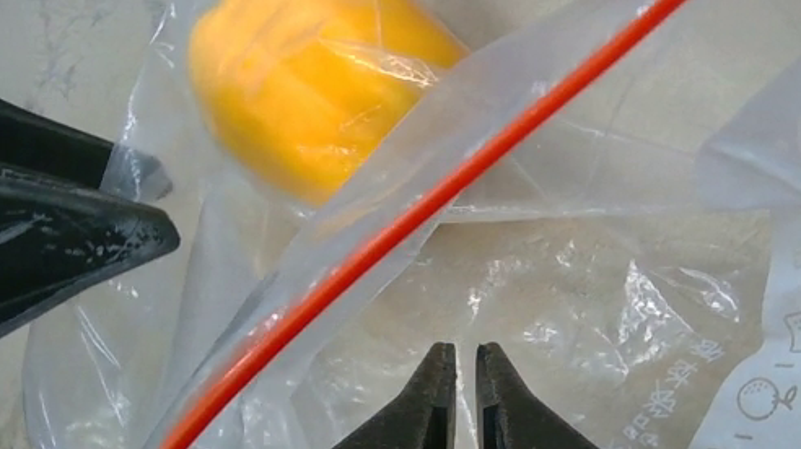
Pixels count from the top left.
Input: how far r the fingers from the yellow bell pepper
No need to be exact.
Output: ~8 cm
